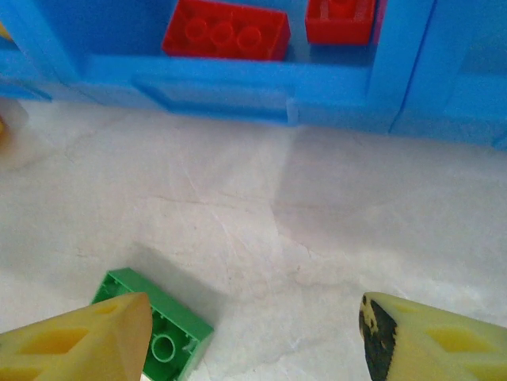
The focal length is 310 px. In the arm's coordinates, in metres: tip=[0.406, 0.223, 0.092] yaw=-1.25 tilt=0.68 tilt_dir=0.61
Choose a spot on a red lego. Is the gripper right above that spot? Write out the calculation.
Red lego: at (211, 29)
Spot straight below the gripper: (286, 283)
Gap right in the picture ~ -0.032 m
Gap up in the picture ~ 0.135 m
Picture right, in the arm's axes = (cos(yaw), sin(yaw)) = (cos(-1.25), sin(-1.25)) = (0.315, -0.949)
Picture up, in the arm's axes = (-sin(yaw), cos(yaw)) = (0.949, 0.315)
Move = gap right * picture right + gap up * picture up = -0.032 * (0.315, -0.949) + 0.135 * (0.949, 0.315) = (0.118, 0.073) m
Target = tip + move = (0.406, 0.223) + (0.118, 0.073) = (0.524, 0.296) m
Length of the move = sqrt(0.118**2 + 0.073**2) = 0.139 m
Lined up (within 0.02 m)? 0.139 >= 0.02, so no
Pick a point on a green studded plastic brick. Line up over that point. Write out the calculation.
Green studded plastic brick: at (180, 340)
Spot straight below the gripper: (286, 283)
Gap right in the picture ~ -0.053 m
Gap up in the picture ~ -0.028 m
Picture right, in the arm's axes = (cos(yaw), sin(yaw)) = (cos(-1.25), sin(-1.25)) = (0.315, -0.949)
Picture up, in the arm's axes = (-sin(yaw), cos(yaw)) = (0.949, 0.315)
Move = gap right * picture right + gap up * picture up = -0.053 * (0.315, -0.949) + (-0.028) * (0.949, 0.315) = (-0.043, 0.041) m
Target = tip + move = (0.406, 0.223) + (-0.043, 0.041) = (0.363, 0.264) m
Length of the move = sqrt((-0.043)**2 + 0.041**2) = 0.059 m
Already lined up (within 0.02 m)? 0.059 >= 0.02, so no
